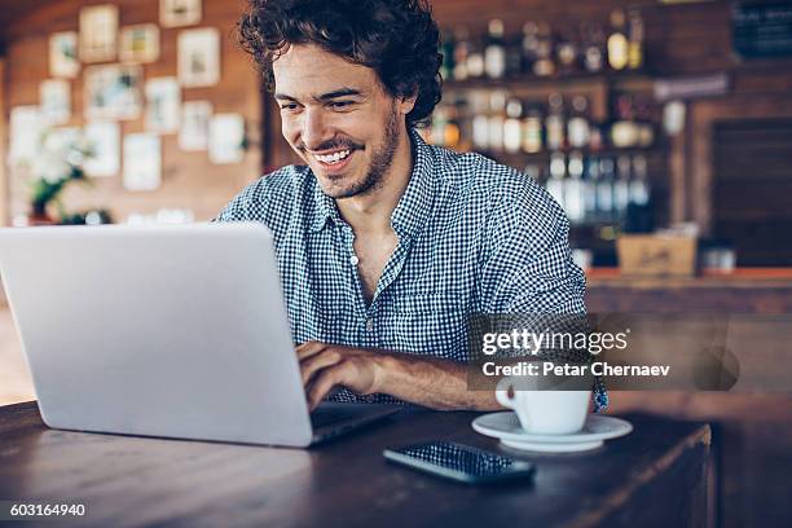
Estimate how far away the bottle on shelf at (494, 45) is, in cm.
570.7
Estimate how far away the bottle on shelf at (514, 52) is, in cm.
570.7
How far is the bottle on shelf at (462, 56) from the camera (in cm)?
579.3
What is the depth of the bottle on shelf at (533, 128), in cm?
553.9
